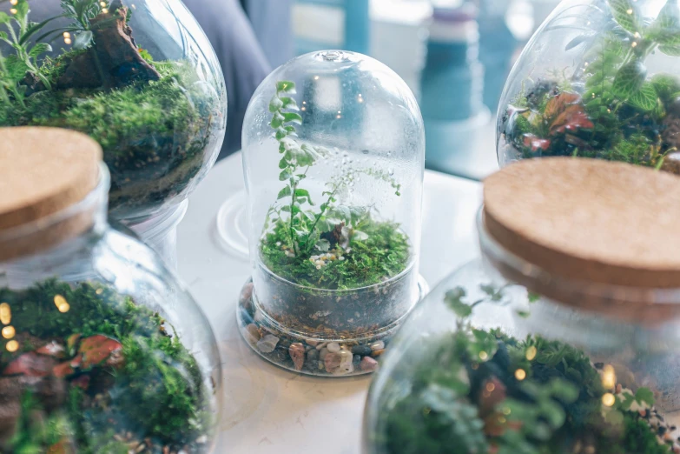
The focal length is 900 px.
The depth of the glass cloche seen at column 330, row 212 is 50.6 centimetres.
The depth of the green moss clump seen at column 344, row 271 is 49.2 centimetres.
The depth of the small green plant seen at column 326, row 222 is 50.5 centimetres.
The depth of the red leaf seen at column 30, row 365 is 38.9 centimetres.
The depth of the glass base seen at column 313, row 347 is 48.9 centimetres.
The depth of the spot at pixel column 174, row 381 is 41.4 centimetres.
